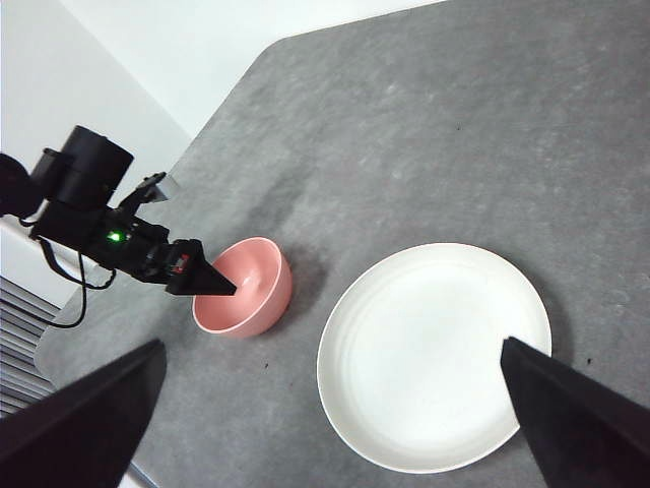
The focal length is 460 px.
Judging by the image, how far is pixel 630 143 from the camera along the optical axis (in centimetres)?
42.3

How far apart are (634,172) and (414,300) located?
0.22 m

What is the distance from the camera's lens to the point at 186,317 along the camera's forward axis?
604mm

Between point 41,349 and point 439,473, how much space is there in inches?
26.65

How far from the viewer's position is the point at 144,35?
1.17 metres

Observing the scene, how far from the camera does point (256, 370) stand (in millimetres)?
491

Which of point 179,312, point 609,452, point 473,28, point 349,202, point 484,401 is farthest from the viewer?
point 473,28

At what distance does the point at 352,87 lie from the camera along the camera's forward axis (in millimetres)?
733

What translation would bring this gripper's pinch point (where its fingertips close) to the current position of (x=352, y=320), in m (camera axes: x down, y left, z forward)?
(0.047, -0.018, 0.325)

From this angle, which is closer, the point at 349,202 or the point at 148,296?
the point at 349,202

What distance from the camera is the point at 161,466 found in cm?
47.8

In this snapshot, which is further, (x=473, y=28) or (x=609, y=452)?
(x=473, y=28)

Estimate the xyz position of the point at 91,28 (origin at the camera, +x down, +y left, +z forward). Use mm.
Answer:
(-577, 651, 1241)

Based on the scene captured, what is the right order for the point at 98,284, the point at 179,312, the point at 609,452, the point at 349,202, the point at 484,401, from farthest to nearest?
the point at 98,284, the point at 179,312, the point at 349,202, the point at 484,401, the point at 609,452

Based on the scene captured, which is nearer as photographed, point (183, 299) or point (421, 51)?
point (183, 299)

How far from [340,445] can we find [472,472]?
0.11 metres

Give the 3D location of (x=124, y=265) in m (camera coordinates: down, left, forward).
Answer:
(0.024, 0.213, 0.469)

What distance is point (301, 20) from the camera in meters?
0.94

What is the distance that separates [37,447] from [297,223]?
531 mm

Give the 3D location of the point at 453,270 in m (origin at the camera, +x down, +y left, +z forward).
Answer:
(0.026, -0.112, 0.428)

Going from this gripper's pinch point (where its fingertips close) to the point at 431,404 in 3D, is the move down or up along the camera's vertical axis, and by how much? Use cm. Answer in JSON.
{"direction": "down", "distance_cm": 10.1}

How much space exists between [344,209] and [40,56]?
1.10 m

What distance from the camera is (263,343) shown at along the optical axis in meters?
0.51

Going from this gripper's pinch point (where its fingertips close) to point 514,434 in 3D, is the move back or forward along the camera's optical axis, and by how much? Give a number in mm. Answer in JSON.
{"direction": "forward", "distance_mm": 210}

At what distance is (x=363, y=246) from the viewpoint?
1.700ft

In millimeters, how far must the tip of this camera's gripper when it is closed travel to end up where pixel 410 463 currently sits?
263
